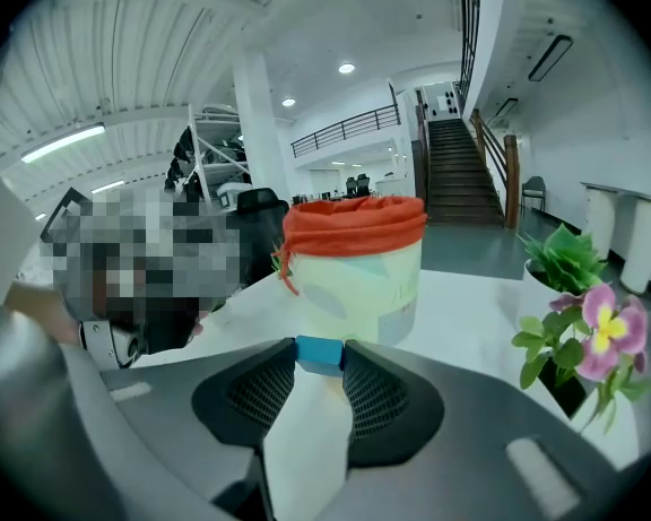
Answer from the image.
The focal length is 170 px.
Now find how far the blue block at pixel (319, 353) is from the point at (454, 181). [centimeters] Return JSON.
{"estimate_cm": 357.2}
How far away from the viewer does the blue block at pixel (319, 353) sit (centimeters)? Return JSON.
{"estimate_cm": 9.8}
What's the range from the camera to the point at (376, 378) (centimeters)? Return JSON.
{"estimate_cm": 6.8}
